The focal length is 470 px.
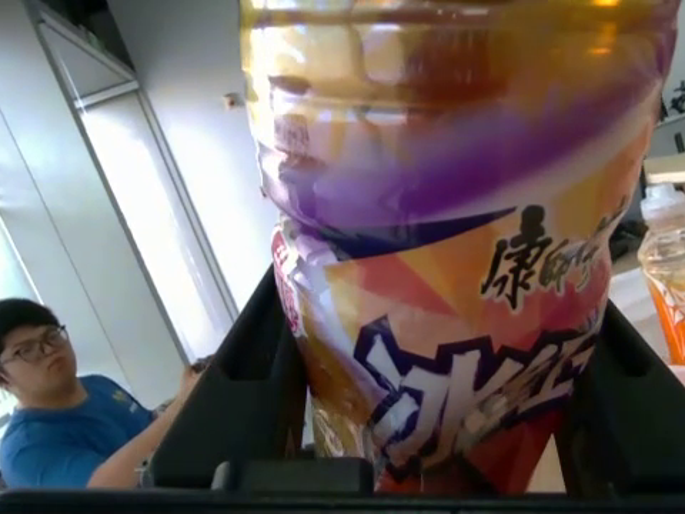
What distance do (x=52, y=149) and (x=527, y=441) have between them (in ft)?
8.35

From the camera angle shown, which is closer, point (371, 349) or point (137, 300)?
point (371, 349)

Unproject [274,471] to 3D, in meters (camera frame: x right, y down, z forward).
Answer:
(-0.009, 0.028, 0.062)

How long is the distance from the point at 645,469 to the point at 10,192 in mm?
2658

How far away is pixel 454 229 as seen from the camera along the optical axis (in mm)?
61

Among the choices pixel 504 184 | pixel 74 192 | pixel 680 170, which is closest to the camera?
pixel 504 184

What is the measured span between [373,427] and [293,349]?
0.066 feet

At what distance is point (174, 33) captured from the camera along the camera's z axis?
119.75 inches

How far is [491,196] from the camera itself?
58mm

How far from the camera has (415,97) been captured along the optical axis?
0.06 meters

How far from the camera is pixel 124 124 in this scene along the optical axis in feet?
10.40

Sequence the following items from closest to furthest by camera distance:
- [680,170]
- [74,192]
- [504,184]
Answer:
[504,184], [680,170], [74,192]

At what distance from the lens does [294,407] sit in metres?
0.09

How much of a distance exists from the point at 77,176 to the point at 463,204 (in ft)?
8.22

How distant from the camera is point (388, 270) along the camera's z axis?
0.07m

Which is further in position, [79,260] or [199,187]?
[199,187]

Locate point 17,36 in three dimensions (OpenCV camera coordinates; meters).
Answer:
(-1.368, -0.937, 2.119)

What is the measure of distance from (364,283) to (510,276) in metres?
0.02

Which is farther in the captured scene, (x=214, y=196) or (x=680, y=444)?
(x=214, y=196)

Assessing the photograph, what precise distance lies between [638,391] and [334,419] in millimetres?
53

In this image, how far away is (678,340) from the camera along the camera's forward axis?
0.46 m

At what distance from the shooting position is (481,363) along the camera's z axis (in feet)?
0.23

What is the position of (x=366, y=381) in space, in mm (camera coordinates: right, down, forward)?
(4, 20, 76)
